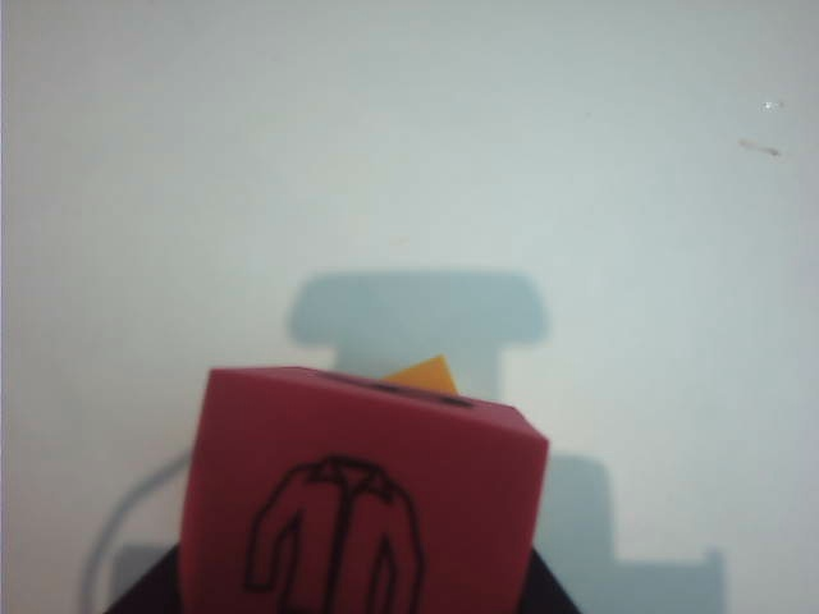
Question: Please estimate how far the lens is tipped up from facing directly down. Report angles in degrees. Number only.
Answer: 14

